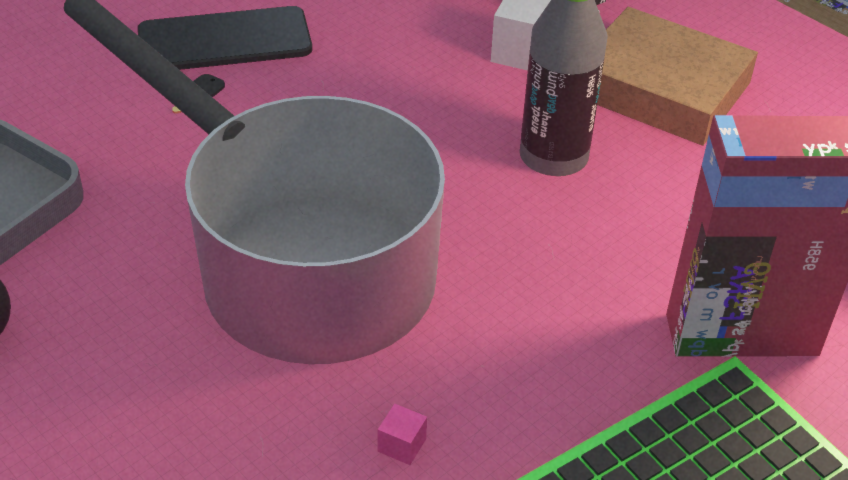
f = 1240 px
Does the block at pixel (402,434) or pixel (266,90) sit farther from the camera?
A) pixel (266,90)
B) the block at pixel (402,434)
A
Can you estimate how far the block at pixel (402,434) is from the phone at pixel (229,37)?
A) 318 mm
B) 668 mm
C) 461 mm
C
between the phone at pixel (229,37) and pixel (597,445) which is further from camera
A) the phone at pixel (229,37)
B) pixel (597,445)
A
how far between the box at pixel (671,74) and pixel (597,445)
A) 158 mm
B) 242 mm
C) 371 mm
C
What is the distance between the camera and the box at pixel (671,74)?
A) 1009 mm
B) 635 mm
A
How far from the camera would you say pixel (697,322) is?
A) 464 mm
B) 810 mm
B
